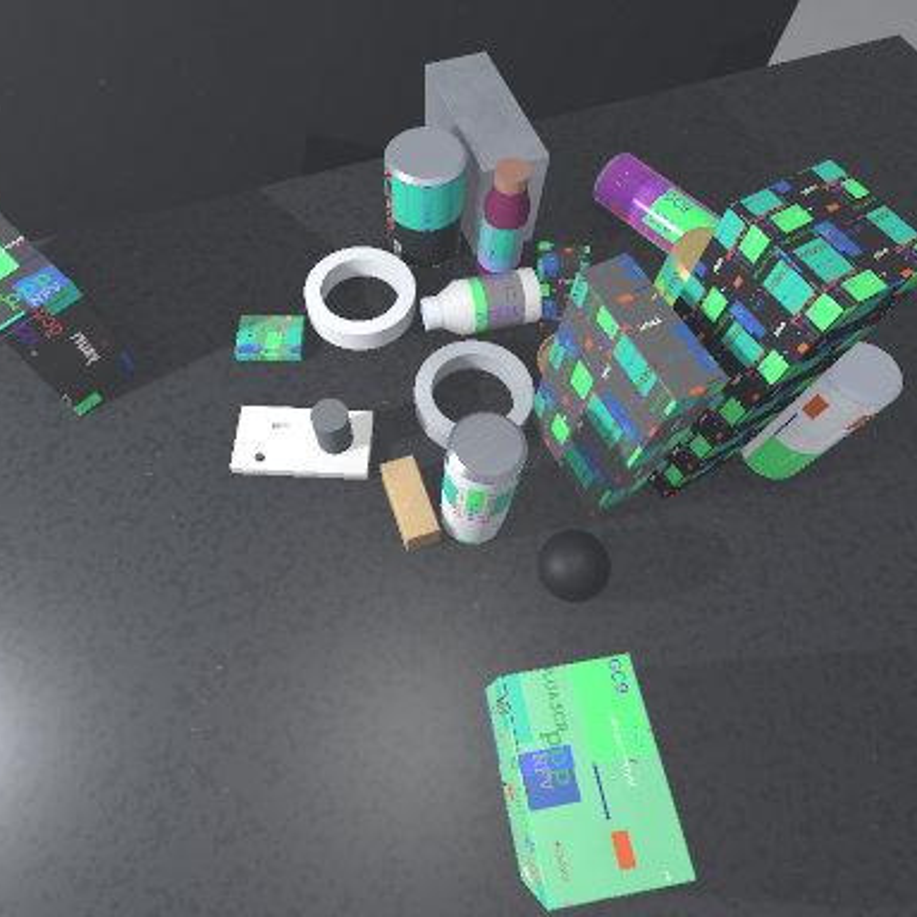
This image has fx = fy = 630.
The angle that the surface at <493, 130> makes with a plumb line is 90 deg.
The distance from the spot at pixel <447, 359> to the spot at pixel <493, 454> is 186 mm.
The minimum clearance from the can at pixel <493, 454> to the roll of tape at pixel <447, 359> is 30 mm.
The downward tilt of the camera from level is 65 deg.
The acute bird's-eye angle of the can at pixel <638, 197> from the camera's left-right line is 48 deg.
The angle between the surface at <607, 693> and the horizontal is 0 deg.
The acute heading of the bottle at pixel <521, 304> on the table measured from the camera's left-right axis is 14 deg.
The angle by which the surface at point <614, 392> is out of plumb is 0 deg.
